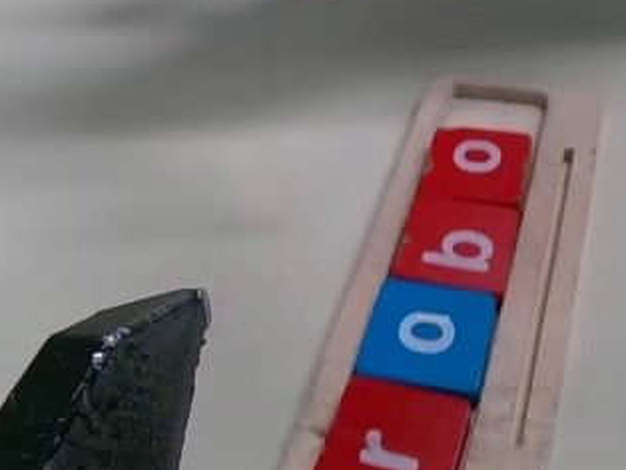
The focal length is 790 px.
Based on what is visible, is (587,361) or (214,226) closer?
(587,361)

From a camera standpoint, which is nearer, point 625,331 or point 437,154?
point 625,331

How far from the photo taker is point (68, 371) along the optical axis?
75 millimetres

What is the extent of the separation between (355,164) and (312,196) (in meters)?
0.020

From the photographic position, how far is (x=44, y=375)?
0.075m

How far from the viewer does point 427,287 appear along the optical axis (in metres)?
0.211

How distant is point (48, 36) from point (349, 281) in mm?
179

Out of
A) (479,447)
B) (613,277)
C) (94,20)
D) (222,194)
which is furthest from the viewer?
(94,20)

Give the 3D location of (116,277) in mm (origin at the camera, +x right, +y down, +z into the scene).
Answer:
(-57, 13, 236)

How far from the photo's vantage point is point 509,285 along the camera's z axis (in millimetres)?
213

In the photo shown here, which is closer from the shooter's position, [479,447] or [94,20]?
[479,447]

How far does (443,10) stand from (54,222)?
16.9 cm

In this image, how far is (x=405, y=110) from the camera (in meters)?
0.276

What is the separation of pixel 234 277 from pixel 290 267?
16 mm

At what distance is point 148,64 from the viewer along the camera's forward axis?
12.10 inches

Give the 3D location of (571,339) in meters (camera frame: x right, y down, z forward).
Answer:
(0.069, 0.028, 0.204)

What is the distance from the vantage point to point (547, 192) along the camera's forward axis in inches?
9.39

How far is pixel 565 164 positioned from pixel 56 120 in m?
0.177

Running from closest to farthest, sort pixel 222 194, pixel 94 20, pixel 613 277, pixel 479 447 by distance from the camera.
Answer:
pixel 479 447 < pixel 613 277 < pixel 222 194 < pixel 94 20

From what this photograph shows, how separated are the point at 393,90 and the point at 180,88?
0.078 meters

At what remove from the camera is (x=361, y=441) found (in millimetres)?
182

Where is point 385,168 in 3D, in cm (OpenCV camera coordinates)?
(2.4, -2.2, 25.7)

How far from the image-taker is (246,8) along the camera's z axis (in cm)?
32.9
